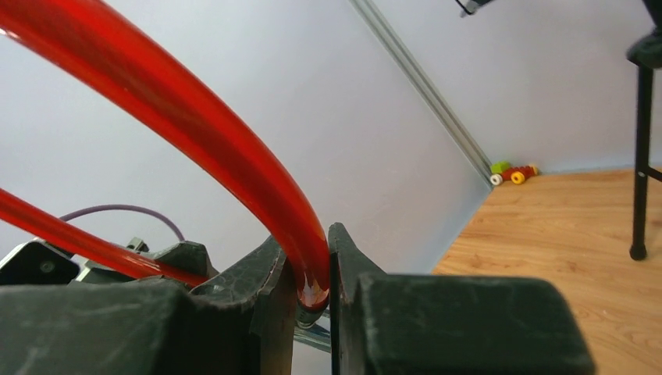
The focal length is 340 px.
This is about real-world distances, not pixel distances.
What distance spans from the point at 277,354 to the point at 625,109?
74.5 cm

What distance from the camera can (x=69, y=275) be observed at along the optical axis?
0.812 feet

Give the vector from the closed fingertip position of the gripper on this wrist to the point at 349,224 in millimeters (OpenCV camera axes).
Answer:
(57, 74, 641)

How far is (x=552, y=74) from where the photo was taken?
62.5 cm

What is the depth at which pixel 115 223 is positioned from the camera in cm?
62.7

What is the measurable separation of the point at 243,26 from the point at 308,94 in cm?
20.0

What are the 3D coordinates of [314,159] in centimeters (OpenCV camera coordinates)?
(-3.0, -5.9, 76.7)

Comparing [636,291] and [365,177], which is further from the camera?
[365,177]

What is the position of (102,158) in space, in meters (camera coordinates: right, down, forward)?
(-0.422, -0.050, 0.623)

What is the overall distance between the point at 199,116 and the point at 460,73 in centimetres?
82.3

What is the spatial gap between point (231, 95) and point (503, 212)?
66.5cm

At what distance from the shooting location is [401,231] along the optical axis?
0.84 metres

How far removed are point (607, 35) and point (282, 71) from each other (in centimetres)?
58.7

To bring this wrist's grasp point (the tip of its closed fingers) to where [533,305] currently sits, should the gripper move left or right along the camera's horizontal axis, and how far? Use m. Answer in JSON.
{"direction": "right", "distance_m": 0.026}

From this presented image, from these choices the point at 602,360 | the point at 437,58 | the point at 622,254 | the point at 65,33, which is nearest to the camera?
the point at 65,33

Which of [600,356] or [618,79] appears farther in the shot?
[618,79]

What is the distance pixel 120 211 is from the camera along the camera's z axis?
63.1 cm

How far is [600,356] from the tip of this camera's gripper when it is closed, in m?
0.49

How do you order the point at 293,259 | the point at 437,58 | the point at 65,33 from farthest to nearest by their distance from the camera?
the point at 437,58
the point at 293,259
the point at 65,33

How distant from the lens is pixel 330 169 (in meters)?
0.78

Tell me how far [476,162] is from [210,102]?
0.95 meters

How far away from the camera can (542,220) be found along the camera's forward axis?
26.33 inches

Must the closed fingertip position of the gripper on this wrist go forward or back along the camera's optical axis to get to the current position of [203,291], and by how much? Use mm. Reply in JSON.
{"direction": "back", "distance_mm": 76}

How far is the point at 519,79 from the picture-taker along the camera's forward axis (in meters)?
0.68

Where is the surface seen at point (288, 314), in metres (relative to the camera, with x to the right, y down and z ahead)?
(-0.012, 0.038, 0.099)

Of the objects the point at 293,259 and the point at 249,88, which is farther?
the point at 249,88

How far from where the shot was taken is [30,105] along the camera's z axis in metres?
0.59
